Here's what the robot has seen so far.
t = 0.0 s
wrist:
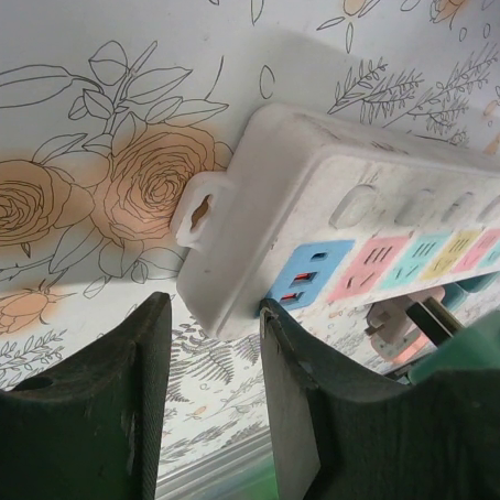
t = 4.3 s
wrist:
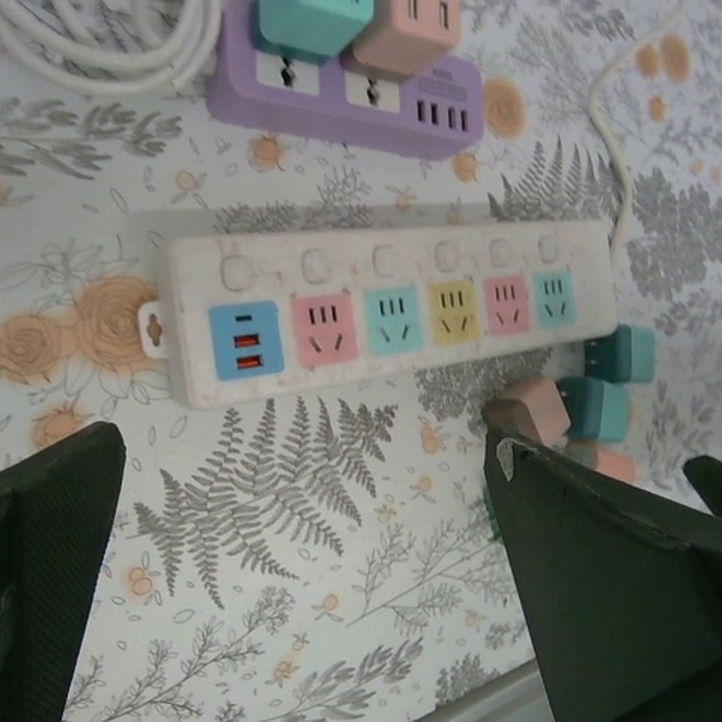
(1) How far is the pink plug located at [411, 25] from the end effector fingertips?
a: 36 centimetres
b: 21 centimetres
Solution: b
